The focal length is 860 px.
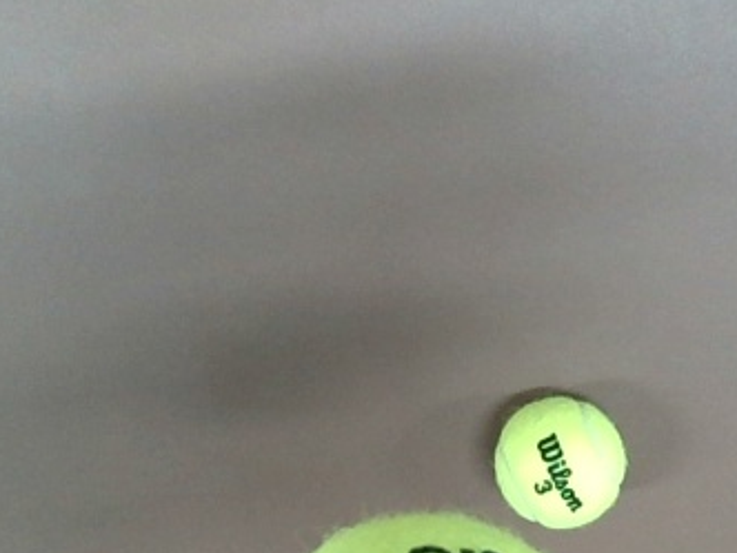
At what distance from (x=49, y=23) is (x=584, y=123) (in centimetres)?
26.6

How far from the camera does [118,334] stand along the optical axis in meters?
0.49

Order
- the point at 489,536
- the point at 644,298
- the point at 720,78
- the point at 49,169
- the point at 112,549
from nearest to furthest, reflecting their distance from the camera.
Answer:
the point at 489,536, the point at 720,78, the point at 644,298, the point at 49,169, the point at 112,549

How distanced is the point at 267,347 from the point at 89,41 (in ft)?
0.58

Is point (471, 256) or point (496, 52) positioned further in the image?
point (471, 256)

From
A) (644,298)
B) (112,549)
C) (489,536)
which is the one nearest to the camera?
(489,536)

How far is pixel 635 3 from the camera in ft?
1.32

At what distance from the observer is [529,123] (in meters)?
0.42

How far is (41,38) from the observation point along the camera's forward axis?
1.493 ft

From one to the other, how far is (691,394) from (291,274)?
0.740 feet

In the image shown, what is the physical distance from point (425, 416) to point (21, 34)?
28.0 centimetres

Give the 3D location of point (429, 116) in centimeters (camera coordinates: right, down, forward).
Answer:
(3.1, -7.8, 43.3)

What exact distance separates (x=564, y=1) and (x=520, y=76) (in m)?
0.04

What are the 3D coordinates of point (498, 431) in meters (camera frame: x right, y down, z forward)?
(0.073, 0.087, 0.473)

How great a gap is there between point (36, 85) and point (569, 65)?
0.27 meters

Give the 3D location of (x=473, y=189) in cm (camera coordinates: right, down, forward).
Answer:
(5.4, -4.3, 43.9)

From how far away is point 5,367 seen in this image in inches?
20.10

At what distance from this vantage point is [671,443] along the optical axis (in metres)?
0.46

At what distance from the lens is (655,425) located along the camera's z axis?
0.46m

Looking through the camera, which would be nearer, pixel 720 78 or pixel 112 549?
pixel 720 78

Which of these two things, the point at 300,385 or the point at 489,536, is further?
the point at 300,385

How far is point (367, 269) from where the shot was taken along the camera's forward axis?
0.46m

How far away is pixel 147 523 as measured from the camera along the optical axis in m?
0.53
